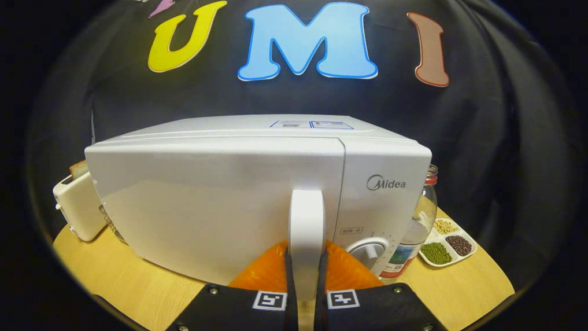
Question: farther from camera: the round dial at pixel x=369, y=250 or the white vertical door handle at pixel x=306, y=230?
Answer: The round dial

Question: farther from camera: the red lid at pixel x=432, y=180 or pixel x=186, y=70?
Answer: Pixel x=186, y=70

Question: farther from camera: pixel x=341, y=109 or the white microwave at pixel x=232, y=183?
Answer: Pixel x=341, y=109

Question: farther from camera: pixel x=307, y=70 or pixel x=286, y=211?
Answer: Pixel x=307, y=70

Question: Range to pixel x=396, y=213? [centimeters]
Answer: 12.6 cm

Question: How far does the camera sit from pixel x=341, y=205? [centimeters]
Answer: 12.1 cm

